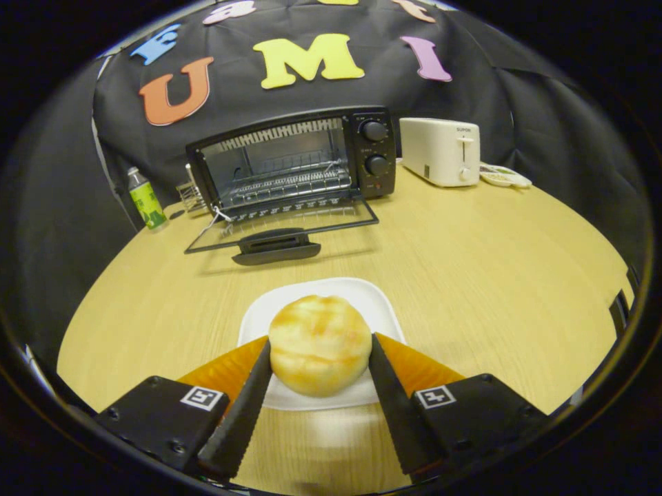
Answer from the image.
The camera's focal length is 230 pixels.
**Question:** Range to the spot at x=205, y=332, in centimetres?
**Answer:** 18.9

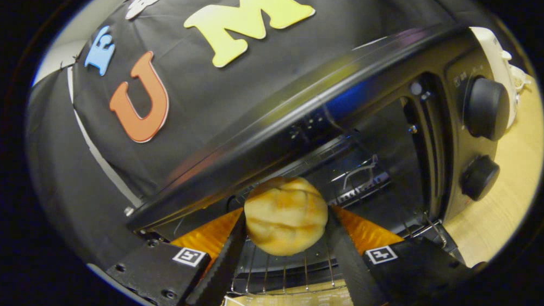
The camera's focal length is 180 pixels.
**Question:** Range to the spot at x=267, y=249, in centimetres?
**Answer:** 11.7

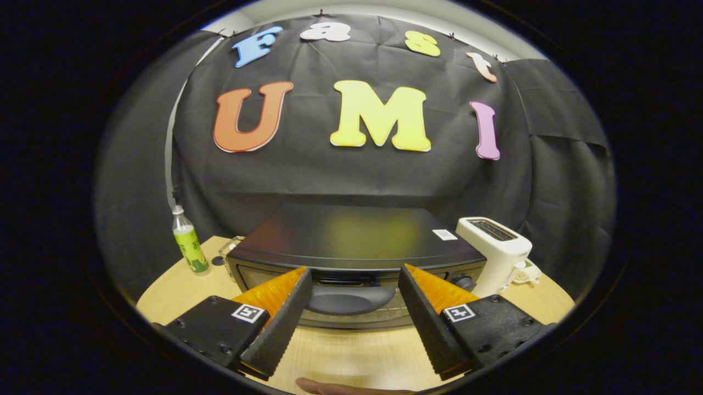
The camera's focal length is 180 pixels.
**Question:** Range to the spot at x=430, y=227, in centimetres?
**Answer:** 26.9

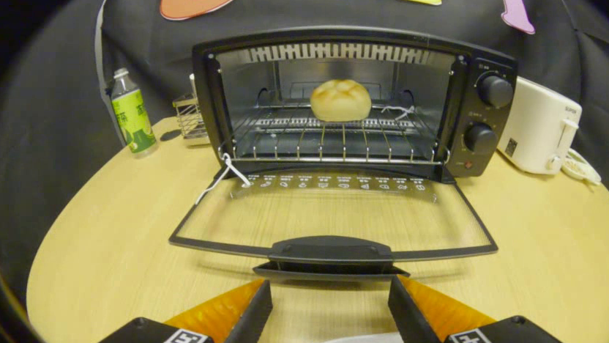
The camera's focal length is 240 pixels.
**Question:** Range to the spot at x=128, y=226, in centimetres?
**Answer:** 24.3

